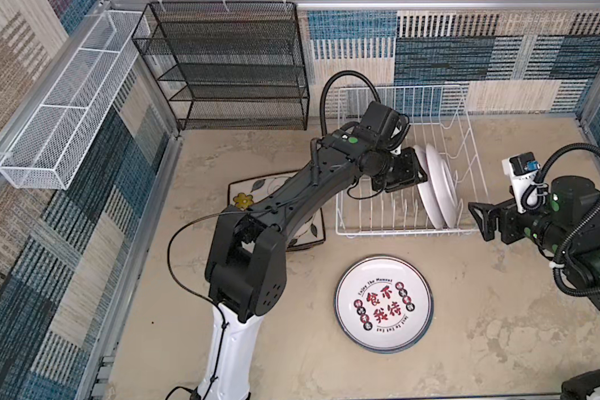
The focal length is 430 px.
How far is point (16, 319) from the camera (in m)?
0.703
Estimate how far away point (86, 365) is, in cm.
87.1
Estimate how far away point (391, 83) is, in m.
1.179
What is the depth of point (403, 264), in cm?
91.5
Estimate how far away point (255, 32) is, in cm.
103.9
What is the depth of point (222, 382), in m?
0.611
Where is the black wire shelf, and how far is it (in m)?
(218, 64), 1.112 m
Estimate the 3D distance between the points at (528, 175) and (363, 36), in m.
0.576
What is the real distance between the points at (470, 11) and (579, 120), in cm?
49.2
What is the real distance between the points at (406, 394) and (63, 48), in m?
0.915
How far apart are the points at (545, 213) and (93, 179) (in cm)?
88.5
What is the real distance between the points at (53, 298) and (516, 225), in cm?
83.5
